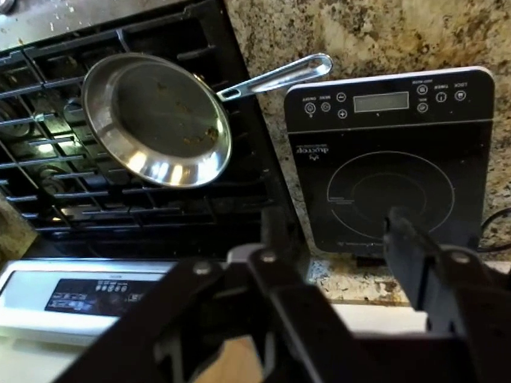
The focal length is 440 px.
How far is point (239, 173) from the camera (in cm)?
84.5
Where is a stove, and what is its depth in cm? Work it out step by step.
Position in the image: (391, 131)
Endpoints: (299, 175), (488, 155)
Apparent size = √((488 - 299)² + (175 - 155)²) = 190 px
Actual size ≈ 28.7 cm
Distance from the camera = focal length × actual size / apparent size = 440 × 28.7 / 190 = 66.5 cm
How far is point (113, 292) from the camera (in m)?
0.936
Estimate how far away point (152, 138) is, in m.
0.819
